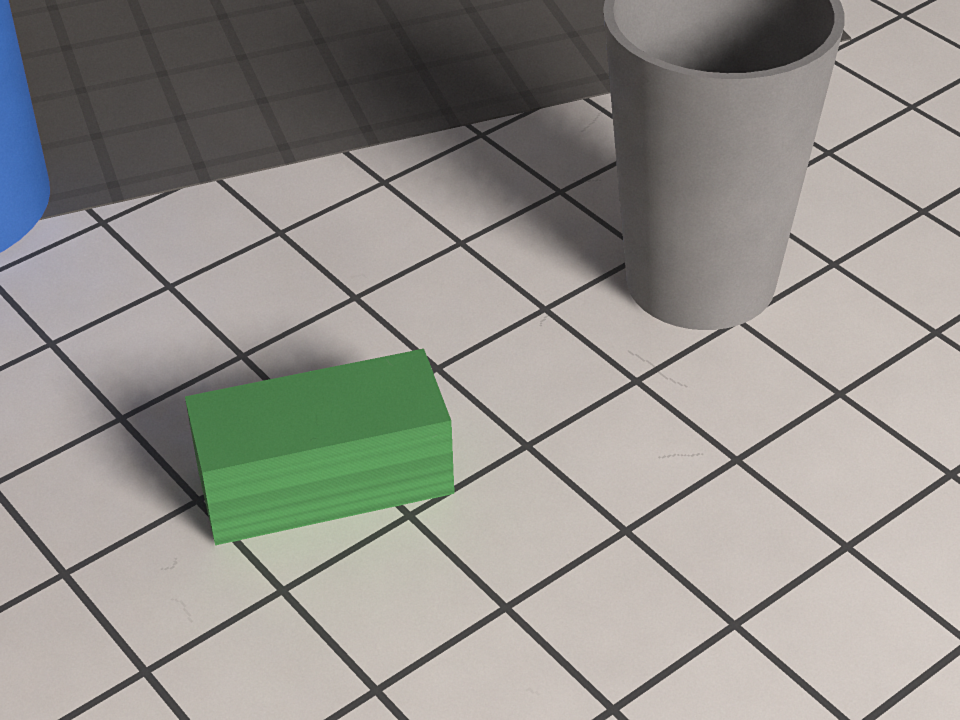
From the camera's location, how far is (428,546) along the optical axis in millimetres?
528

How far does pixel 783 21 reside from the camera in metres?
0.569

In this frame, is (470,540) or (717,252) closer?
(470,540)

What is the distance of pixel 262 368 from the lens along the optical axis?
23.06 inches

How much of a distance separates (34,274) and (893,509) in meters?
0.298

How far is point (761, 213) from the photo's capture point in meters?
0.559

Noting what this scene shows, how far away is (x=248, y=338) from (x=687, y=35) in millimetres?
173

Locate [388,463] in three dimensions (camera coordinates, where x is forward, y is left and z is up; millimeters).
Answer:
(527, 27, -30)

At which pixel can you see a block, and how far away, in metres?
(321, 445), 0.516 metres

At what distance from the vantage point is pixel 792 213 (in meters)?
0.576

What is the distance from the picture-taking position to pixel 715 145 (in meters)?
0.535

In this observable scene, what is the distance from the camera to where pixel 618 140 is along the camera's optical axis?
563mm

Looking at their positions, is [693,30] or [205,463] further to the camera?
[693,30]

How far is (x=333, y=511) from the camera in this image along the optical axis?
1.753 feet

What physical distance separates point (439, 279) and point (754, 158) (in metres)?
0.127

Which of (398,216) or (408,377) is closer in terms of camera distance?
(408,377)

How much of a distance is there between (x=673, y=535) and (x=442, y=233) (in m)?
0.158

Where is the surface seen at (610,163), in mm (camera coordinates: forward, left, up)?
(663, -48, 72)
